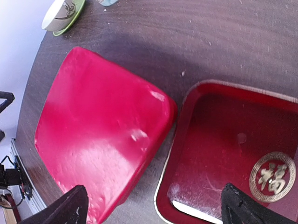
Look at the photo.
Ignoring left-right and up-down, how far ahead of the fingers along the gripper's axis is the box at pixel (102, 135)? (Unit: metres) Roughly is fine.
0.06m

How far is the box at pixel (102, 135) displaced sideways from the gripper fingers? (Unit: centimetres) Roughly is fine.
Left by 5cm

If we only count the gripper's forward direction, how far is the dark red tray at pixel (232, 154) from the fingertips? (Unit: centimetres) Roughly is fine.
6cm

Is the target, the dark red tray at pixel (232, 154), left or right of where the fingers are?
Right

